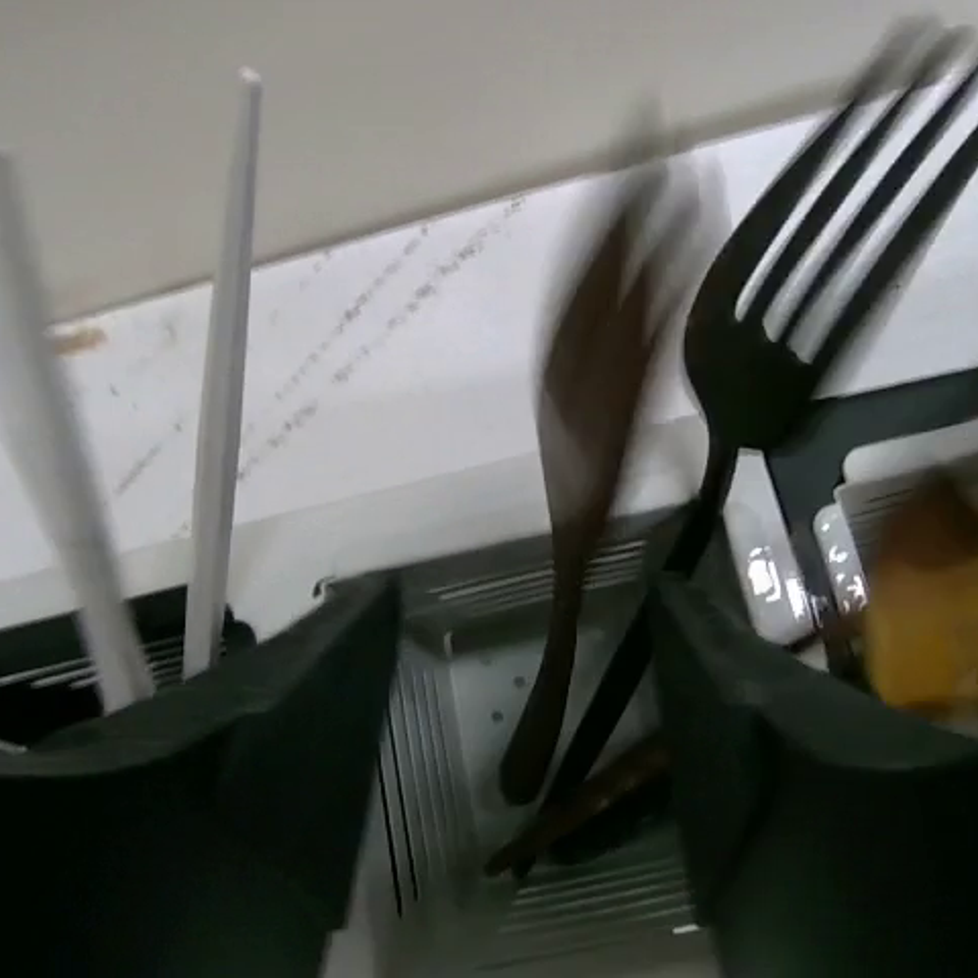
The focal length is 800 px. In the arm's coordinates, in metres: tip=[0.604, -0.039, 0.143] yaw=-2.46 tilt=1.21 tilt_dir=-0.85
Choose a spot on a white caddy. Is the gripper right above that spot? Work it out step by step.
White caddy: pixel (504, 589)
Going straight down, the gripper lands at: (518, 587)
Gap right in the image ≈ -0.004 m
Gap up in the image ≈ 0.000 m
Image right, in the arm's axes = (cos(yaw), sin(yaw)) = (cos(-2.46), sin(-2.46)) = (-0.777, -0.630)
Image up, in the arm's axes = (-sin(yaw), cos(yaw)) = (0.630, -0.777)
Move = gap right · image right + gap up · image up = -0.004 · (-0.777, -0.630) + 0.000 · (0.630, -0.777) = (0.003, 0.003) m
New position = tip + move = (0.604, -0.039) + (0.003, 0.003) = (0.607, -0.036) m
Length of the move = √(0.003² + 0.003²) = 0.004 m
Lined up (within 0.02 m)? 0.004 < 0.02, so yes
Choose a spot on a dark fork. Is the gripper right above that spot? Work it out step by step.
Dark fork: pixel (767, 365)
Going straight down, the gripper lands at: (518, 587)
Gap right in the image ≈ 0.042 m
Gap up in the image ≈ 0.026 m
Image right, in the arm's axes = (cos(yaw), sin(yaw)) = (cos(-2.46), sin(-2.46)) = (-0.777, -0.630)
Image up, in the arm's axes = (-sin(yaw), cos(yaw)) = (0.630, -0.777)
Move = gap right · image right + gap up · image up = 0.042 · (-0.777, -0.630) + 0.026 · (0.630, -0.777) = (-0.016, -0.047) m
New position = tip + move = (0.604, -0.039) + (-0.016, -0.047) = (0.588, -0.086) m
Length of the move = √((-0.016)² + (-0.047)²) = 0.050 m
Lined up (within 0.02 m)? 0.050 ≥ 0.02, so no
